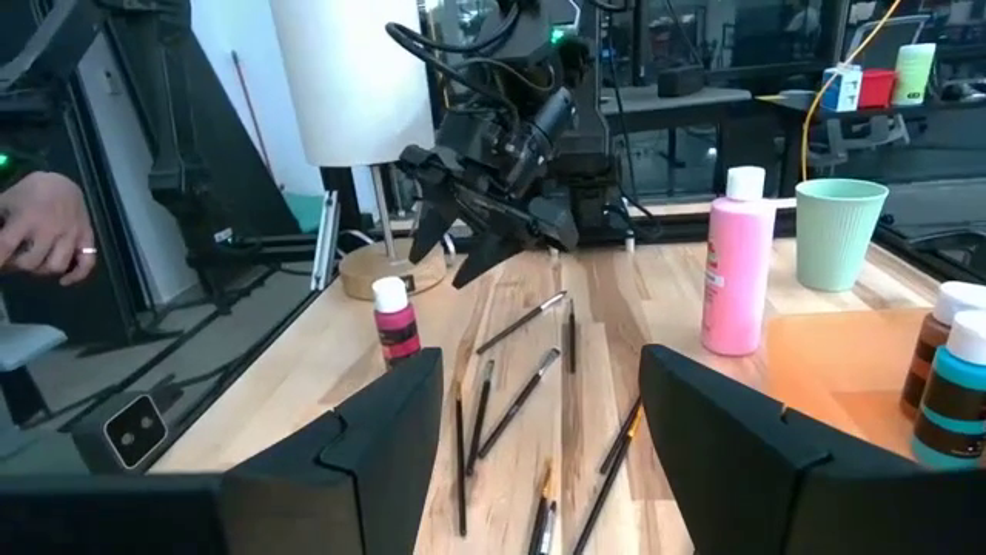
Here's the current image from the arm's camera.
- How far across, left or right, is the taller pink bottle from the jaws? Answer in mm. A rough figure will do.
= 184 to the right
- Distance from the jaw tips to the taller pink bottle along the approach axis? Answer in mm. A rough figure will do. Just the number.
= 293
